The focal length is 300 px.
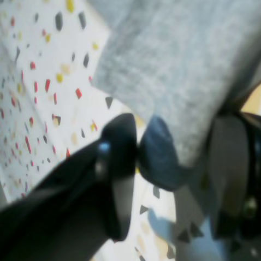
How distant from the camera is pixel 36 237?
2.65 inches

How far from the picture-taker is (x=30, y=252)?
2.57 inches

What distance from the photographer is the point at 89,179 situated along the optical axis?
0.280 feet

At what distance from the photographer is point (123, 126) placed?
4.03 inches

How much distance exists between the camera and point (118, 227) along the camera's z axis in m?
0.095
